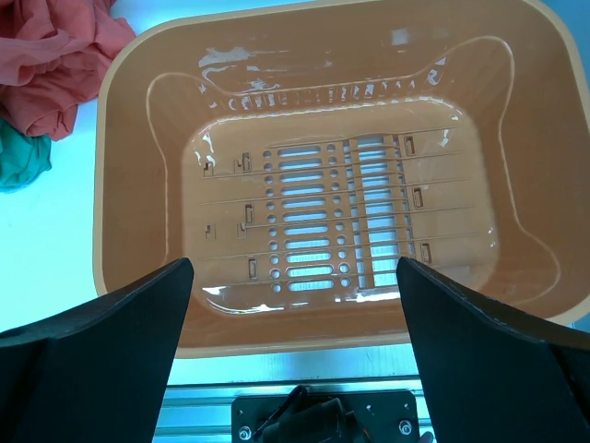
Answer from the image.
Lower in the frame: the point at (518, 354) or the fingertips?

the point at (518, 354)

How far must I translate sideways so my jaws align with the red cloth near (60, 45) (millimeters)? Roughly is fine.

left: 245

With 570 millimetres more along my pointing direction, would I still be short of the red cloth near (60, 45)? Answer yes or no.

no

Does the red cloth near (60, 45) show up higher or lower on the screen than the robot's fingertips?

higher

